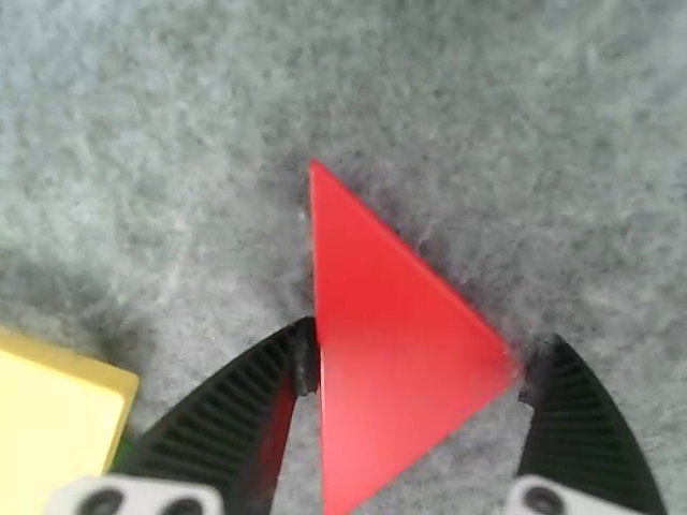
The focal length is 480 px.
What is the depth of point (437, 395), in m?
0.11
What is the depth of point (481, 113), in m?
0.10
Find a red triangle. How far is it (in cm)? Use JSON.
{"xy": [413, 362], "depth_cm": 11.0}
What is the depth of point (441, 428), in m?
0.12
